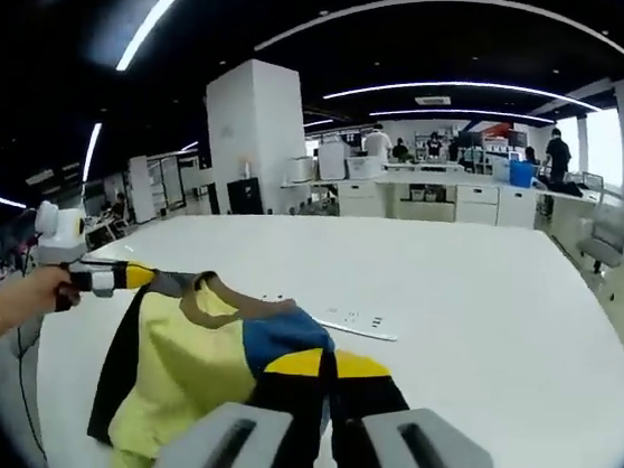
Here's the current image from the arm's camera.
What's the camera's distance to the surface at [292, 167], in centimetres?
~262.8 centimetres.

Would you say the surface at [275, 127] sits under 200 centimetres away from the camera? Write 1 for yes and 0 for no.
0

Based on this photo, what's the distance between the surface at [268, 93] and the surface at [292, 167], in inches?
~45.2 inches.

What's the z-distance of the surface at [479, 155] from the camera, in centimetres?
~388.9 centimetres.

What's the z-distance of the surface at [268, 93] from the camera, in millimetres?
~2687 millimetres.

